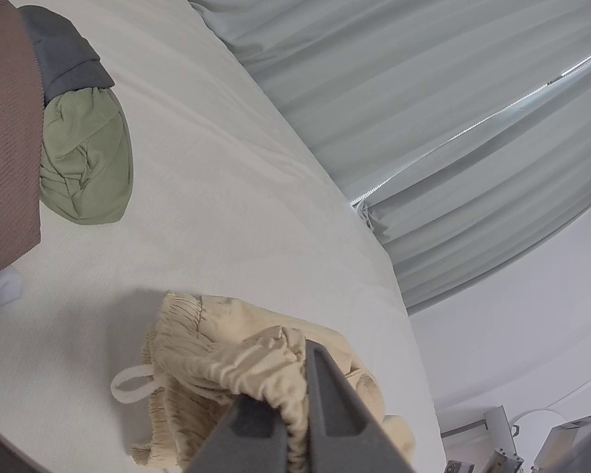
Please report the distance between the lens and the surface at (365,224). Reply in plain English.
Maybe 55.5 inches.
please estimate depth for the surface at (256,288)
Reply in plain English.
Roughly 12.6 inches.
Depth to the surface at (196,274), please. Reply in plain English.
About 9.8 inches from the camera.
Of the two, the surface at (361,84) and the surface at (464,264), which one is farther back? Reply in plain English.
My answer is the surface at (464,264).
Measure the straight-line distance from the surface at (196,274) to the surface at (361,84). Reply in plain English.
About 42.2 inches.
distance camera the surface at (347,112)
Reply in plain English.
It's roughly 40.5 inches from the lens.
